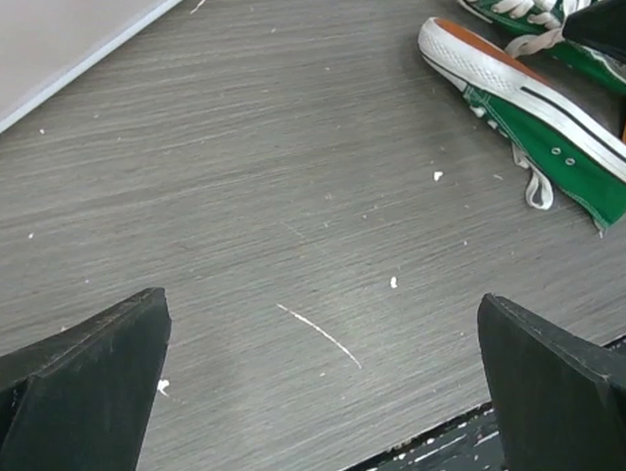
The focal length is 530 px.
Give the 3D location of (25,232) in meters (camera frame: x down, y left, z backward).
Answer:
(-0.002, 0.186, -0.346)

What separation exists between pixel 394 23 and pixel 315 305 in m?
0.271

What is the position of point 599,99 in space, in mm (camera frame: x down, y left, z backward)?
(-144, -304, -549)

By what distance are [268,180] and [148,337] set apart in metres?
0.283

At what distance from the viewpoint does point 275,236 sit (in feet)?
1.308

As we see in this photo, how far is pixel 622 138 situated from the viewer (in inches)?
21.28

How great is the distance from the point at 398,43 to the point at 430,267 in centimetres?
20.6

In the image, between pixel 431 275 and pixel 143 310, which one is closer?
pixel 143 310

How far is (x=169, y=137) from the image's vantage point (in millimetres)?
391

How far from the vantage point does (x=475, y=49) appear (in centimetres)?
41.7

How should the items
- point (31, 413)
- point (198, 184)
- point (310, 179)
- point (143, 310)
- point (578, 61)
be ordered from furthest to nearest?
point (578, 61) > point (310, 179) > point (198, 184) > point (143, 310) > point (31, 413)

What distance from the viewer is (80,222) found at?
0.358m

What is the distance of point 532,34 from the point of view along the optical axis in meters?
0.489

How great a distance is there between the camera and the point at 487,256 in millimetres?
456

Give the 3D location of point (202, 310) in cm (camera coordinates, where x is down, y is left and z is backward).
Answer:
(5.2, 7.6, -37.0)

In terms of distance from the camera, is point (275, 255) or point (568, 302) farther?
point (568, 302)

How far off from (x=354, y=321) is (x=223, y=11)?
26.8 cm

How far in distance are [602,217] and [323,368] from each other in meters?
0.311

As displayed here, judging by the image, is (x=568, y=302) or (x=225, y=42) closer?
(x=225, y=42)

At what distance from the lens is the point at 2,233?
1.122 feet

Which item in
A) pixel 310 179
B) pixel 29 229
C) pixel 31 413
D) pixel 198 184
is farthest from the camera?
pixel 310 179

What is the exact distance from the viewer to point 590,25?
28.7 cm

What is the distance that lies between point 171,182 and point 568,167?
342 millimetres
